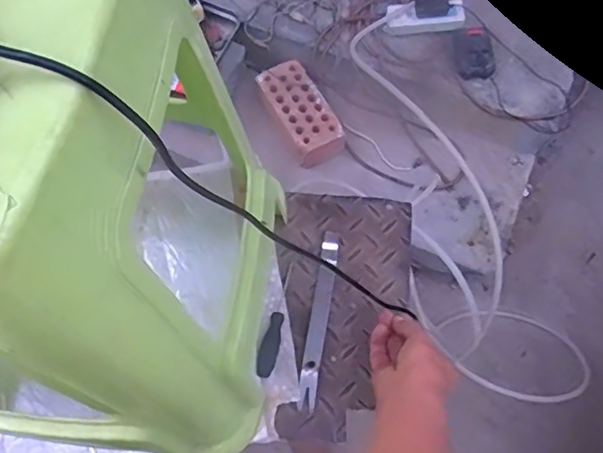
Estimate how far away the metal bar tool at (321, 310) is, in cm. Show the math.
Edges: (333, 232), (304, 405)
Real size parallel to the image plane ≈ 21.6 cm
Apparent size = sqrt((333 - 304)^2 + (405 - 232)^2) = 175 px
Focal length ≈ 570 px
Depth = focal length * real size / apparent size = 570 * 21.6 / 175 = 70.4 cm
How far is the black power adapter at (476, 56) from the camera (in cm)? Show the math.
Edges: (473, 26), (473, 78)
Real size parallel to the image plane ≈ 11.1 cm
Apparent size = 78 - 26 = 52 px
Depth = focal length * real size / apparent size = 570 * 11.1 / 52 = 121.7 cm
